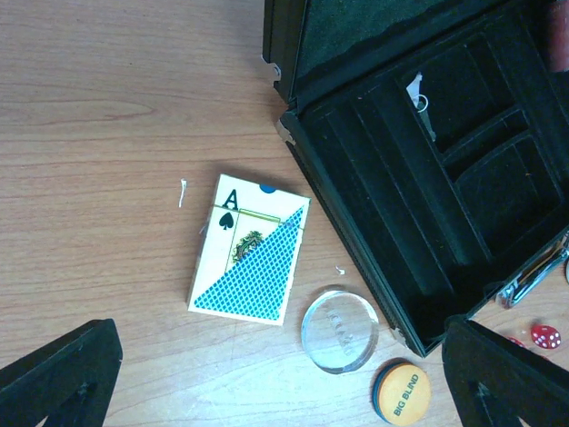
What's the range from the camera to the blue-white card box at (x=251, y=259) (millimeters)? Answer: Approximately 234 mm.
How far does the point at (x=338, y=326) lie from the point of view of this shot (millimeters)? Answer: Approximately 270 mm.
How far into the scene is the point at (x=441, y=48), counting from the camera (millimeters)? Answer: About 287 mm.
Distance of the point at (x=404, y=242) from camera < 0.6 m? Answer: Yep.
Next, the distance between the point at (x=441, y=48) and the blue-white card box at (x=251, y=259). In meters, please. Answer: It's about 0.228 m.
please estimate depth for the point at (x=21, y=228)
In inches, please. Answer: I'd estimate 8.4 in.
